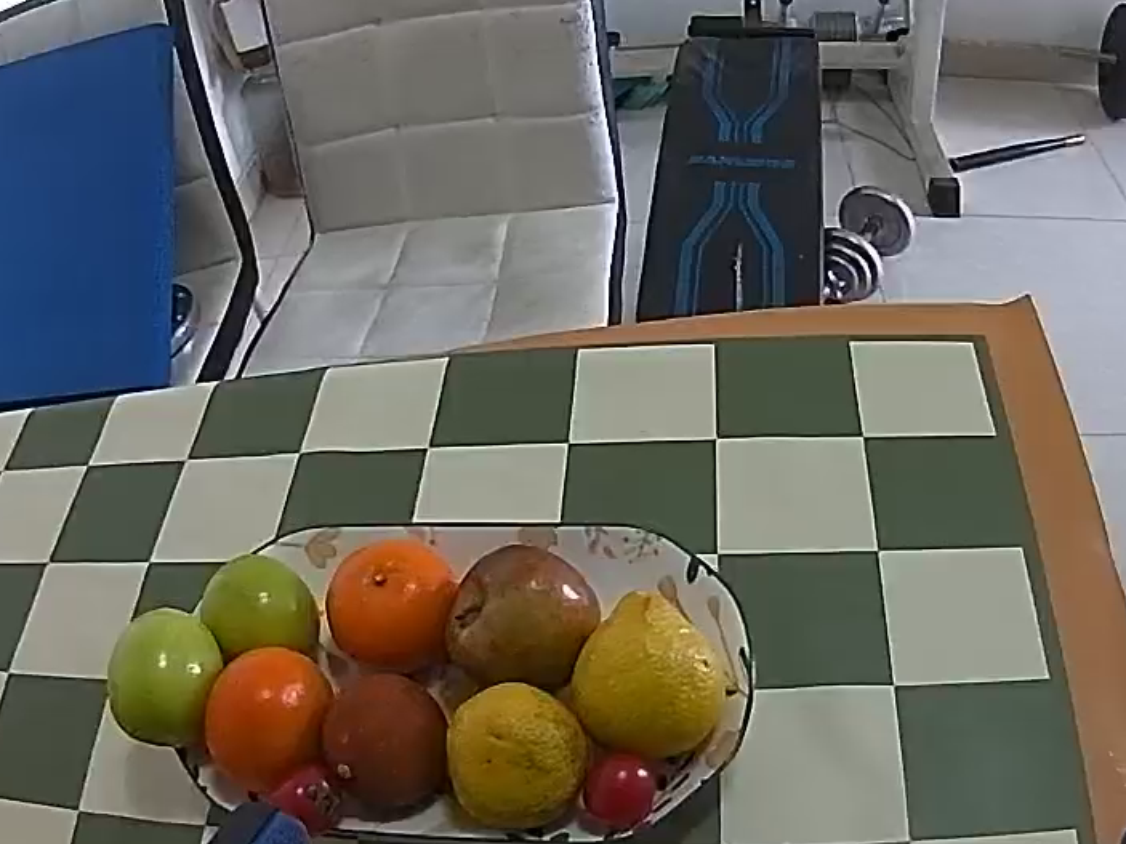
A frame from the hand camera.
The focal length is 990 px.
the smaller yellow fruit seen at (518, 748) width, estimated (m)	0.055
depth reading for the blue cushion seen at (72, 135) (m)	0.909
